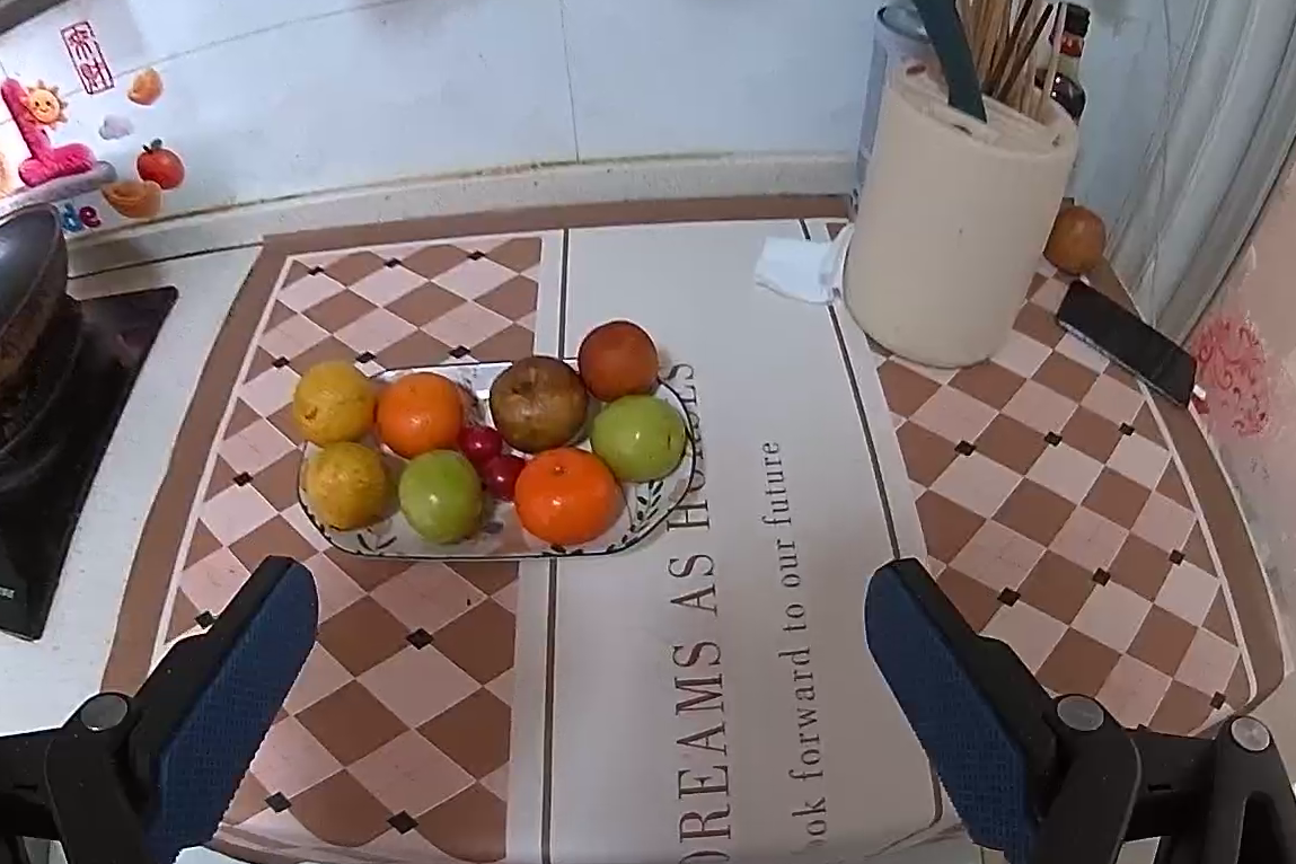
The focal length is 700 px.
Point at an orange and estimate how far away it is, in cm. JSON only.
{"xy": [565, 495], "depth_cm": 40.4}
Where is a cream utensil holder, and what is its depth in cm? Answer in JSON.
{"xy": [960, 204], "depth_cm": 40.2}
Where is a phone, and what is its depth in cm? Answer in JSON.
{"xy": [1110, 327], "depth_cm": 50.3}
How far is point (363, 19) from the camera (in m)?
0.520
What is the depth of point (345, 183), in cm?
65.6
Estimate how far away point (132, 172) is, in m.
0.617
